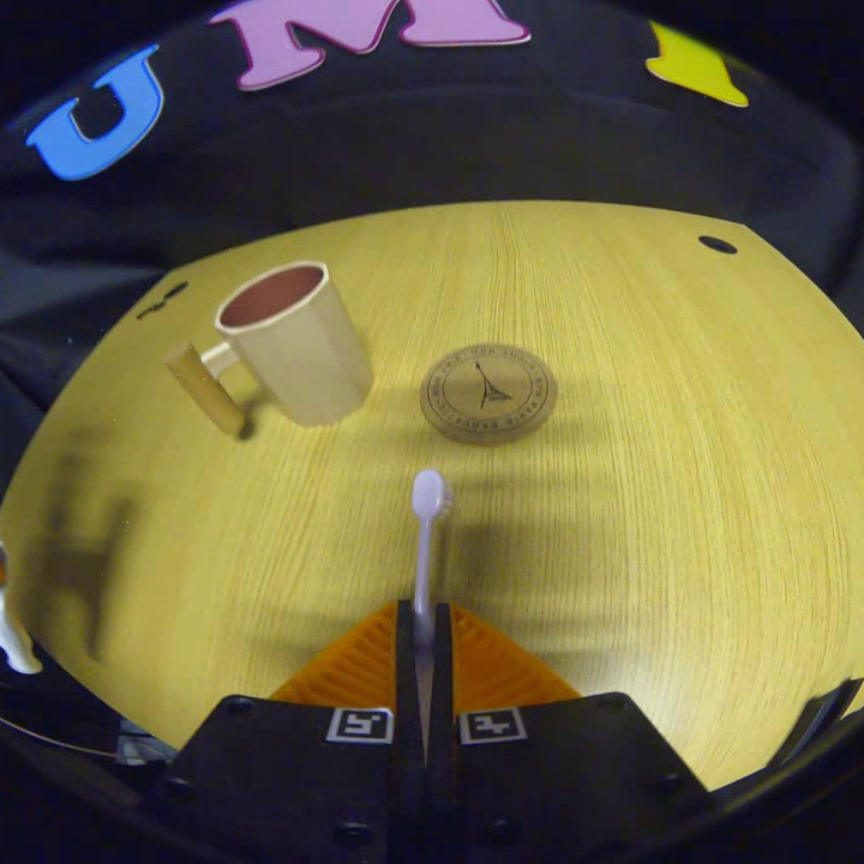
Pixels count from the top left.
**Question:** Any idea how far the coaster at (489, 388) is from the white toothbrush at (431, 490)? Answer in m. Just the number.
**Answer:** 0.115

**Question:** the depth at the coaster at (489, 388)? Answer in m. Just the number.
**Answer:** 0.250

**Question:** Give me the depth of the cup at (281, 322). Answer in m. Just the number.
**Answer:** 0.192

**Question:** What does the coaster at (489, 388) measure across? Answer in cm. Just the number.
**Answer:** 9.0

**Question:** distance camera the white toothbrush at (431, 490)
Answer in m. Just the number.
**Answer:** 0.165

